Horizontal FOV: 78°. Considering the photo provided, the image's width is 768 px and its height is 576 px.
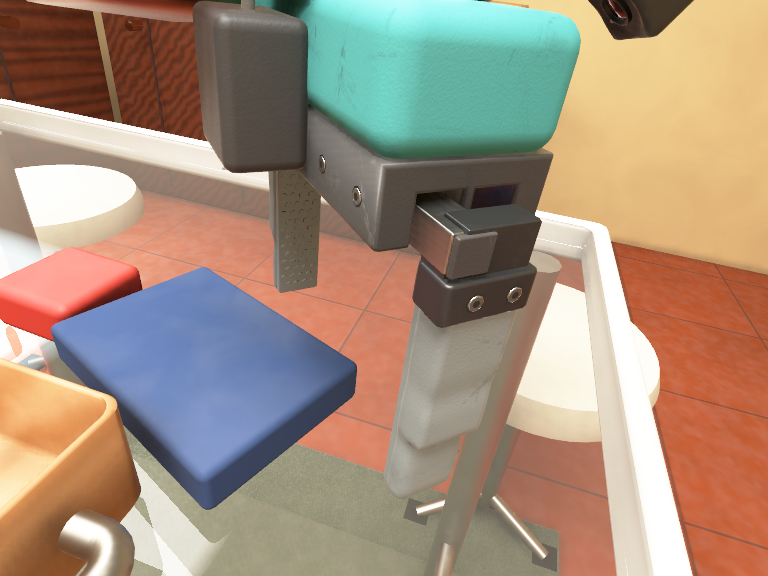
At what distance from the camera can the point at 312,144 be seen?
0.122 metres

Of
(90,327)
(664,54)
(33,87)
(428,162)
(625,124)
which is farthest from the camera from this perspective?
(625,124)

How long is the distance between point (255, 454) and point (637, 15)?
8.01 inches

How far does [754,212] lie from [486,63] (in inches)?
98.97

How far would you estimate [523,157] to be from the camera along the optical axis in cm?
10.7

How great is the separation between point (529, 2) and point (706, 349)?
147.7 cm

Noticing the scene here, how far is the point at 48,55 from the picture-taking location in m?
1.688

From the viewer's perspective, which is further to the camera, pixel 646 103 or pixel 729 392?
pixel 646 103

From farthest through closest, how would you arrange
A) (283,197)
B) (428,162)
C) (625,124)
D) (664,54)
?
1. (625,124)
2. (664,54)
3. (283,197)
4. (428,162)

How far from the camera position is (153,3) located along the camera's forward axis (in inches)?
4.91

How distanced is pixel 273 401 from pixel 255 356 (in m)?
0.032

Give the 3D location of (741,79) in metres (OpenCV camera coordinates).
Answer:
(1.378, -0.803, 1.817)

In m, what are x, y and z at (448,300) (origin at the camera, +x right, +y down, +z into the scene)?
(0.013, 0.003, 0.097)

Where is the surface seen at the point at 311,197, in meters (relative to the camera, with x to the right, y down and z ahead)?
(-0.033, -0.041, 0.213)

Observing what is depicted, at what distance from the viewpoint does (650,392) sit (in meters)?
0.665

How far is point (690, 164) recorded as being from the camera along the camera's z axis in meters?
2.010

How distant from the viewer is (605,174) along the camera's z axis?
6.981 feet

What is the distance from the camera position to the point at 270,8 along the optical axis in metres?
0.126

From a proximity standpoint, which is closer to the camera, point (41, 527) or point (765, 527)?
point (41, 527)

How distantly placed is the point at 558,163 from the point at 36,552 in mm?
2309

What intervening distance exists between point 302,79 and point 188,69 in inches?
79.65

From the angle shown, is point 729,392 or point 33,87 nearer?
point 729,392

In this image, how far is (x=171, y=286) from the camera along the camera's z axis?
0.272m
